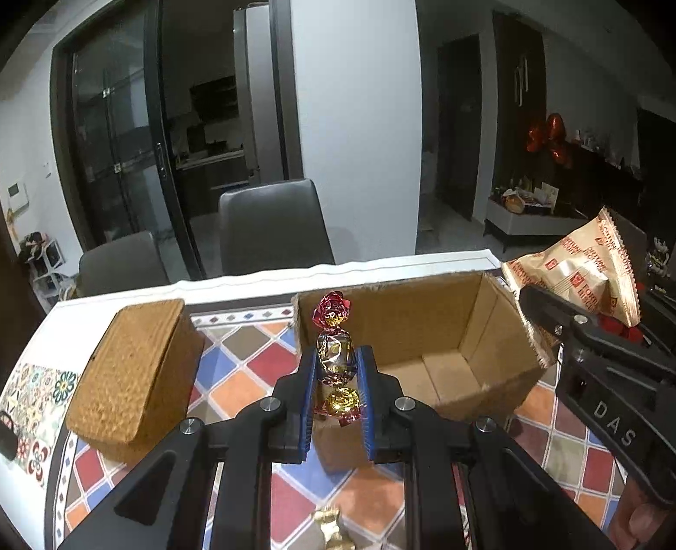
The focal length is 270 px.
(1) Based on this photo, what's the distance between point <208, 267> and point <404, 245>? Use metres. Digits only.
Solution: 1.59
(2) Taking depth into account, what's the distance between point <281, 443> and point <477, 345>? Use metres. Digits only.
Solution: 0.34
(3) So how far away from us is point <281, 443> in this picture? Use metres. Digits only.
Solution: 0.06
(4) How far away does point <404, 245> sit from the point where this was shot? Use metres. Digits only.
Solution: 1.51
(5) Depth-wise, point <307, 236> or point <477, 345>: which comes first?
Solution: point <477, 345>
